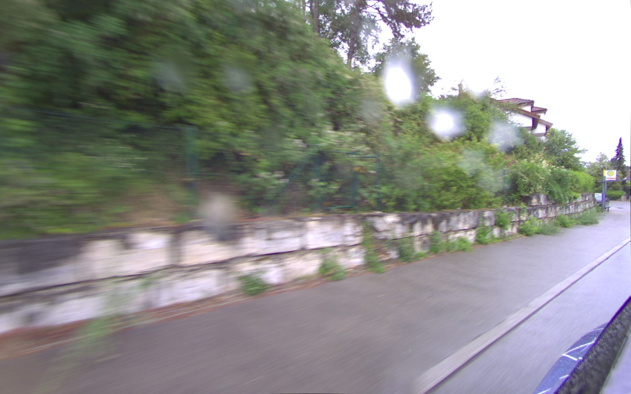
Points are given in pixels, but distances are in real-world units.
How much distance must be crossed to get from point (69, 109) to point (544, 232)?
46.3ft

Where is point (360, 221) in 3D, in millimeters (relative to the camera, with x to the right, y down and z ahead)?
(1070, 604, 7152)

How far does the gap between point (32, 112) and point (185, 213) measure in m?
2.63

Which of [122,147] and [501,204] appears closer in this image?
[122,147]

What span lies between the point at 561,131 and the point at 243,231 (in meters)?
32.5

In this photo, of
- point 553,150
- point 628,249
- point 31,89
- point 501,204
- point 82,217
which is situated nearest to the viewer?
point 82,217

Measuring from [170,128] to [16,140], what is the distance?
1997mm

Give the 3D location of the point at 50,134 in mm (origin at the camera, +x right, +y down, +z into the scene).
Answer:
(-3561, -777, 4461)

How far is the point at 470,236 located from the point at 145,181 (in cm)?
799

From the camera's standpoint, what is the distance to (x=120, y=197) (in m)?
4.40

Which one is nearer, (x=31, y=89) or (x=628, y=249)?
(x=31, y=89)

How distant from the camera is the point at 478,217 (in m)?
9.17

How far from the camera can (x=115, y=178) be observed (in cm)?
446

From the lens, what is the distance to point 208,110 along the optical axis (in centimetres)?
540

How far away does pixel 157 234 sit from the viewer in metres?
3.78

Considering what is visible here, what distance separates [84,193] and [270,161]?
2920 mm

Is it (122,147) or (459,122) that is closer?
(122,147)

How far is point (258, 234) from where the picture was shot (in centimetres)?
462

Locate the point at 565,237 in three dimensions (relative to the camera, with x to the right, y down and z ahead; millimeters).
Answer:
(8519, 1431, 10951)

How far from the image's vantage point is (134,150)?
5.12m

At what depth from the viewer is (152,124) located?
5.55 meters

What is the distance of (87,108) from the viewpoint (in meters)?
4.65

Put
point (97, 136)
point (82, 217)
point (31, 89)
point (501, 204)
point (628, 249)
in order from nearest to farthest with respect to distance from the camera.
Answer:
1. point (82, 217)
2. point (31, 89)
3. point (97, 136)
4. point (628, 249)
5. point (501, 204)
